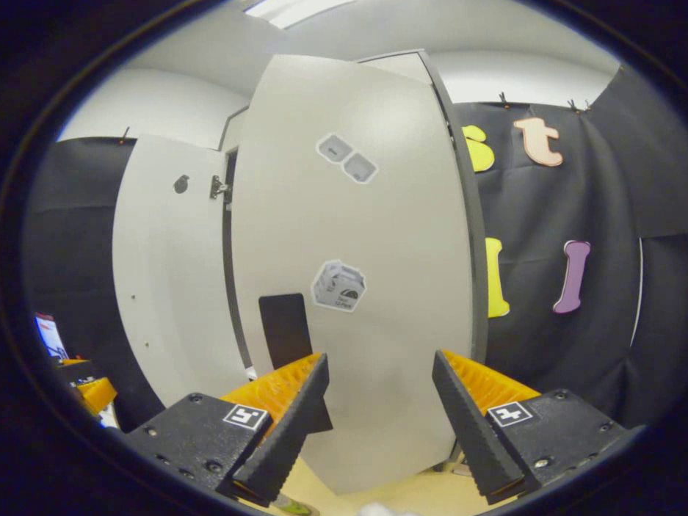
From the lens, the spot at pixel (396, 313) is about 0.26 metres away.
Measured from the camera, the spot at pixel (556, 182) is 0.55 metres away.
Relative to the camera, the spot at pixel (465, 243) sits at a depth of 0.25 metres.
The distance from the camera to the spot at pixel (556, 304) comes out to 0.56 metres.
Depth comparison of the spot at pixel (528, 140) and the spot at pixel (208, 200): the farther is the spot at pixel (528, 140).
